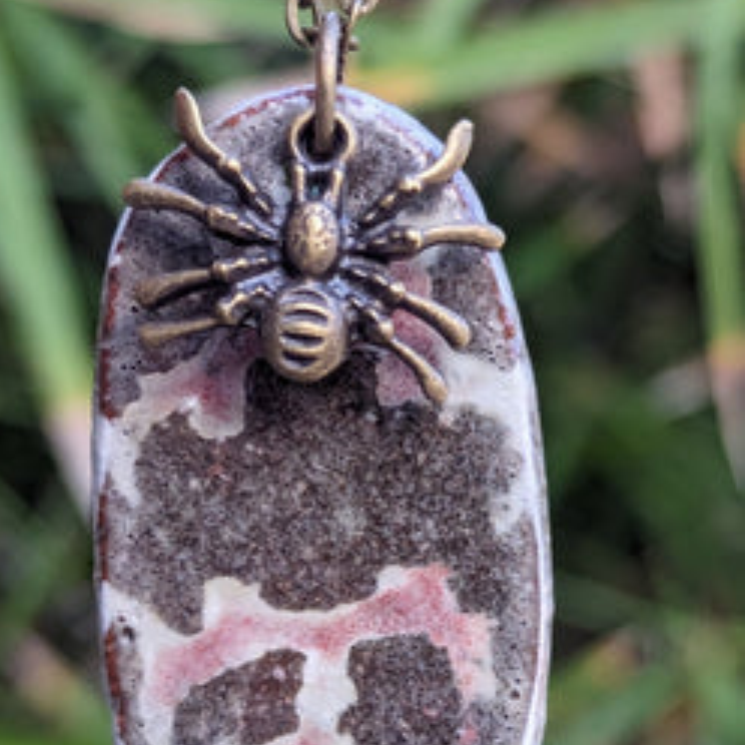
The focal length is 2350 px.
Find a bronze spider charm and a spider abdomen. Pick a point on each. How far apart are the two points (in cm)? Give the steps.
Bronze spider charm: pixel (310, 256), depth ≈ 11.5 cm
Spider abdomen: pixel (304, 331), depth ≈ 11.4 cm
Offset in the image plane ≈ 0.4 cm
Depth offset = 11.5 - 11.4 = 0.1 cm
Straight-line distance = sqrt(offset in the image plane^2 + depth offset^2) = sqrt(0.4^2 + 0.1^2) = 0.4 cm
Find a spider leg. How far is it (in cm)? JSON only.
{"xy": [199, 211], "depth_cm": 11.6}
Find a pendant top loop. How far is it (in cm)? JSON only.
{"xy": [328, 82], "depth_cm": 11.5}
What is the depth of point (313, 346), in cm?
11.4
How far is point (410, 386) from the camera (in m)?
0.118
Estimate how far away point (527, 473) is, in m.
0.117
